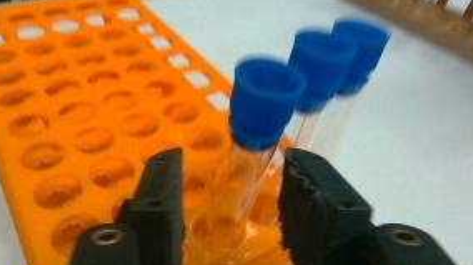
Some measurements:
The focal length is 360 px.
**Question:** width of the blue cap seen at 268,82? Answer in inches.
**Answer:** 0.6 inches.

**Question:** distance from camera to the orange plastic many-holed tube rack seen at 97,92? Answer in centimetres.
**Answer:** 18.7 centimetres.

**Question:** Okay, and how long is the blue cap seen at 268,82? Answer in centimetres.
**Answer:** 2.1 centimetres.

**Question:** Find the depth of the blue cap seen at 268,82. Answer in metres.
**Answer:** 0.084 metres.

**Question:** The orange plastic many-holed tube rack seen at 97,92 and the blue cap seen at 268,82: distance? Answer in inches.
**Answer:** 4.9 inches.

